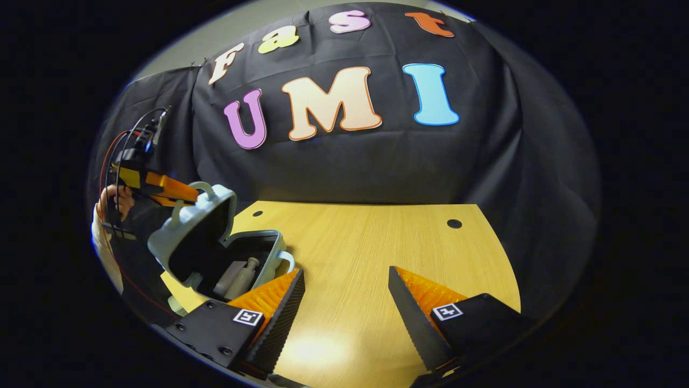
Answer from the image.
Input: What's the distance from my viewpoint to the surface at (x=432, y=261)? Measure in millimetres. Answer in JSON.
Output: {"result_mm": 405}
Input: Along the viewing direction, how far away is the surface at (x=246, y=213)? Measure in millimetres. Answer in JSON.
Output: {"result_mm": 845}
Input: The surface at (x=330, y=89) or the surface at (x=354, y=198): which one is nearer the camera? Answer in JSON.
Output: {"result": "surface at (x=330, y=89)"}
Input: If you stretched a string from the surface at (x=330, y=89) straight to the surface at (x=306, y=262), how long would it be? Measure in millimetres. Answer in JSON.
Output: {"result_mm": 697}
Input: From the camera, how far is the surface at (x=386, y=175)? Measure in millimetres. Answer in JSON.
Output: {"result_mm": 655}
